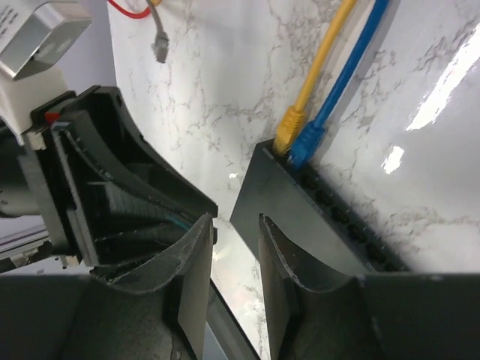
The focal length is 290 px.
Prompt: What is the forward (approach-axis) distance from the jaw tips to the yellow plug at pixel (289, 129)? Reply in plain English.
Response: 6.7 cm in the pointing direction.

Prompt: For the next grasp on the yellow plug at pixel (289, 129), shift left or shift right? Reply in plain English.
Response: From what I can see, right.

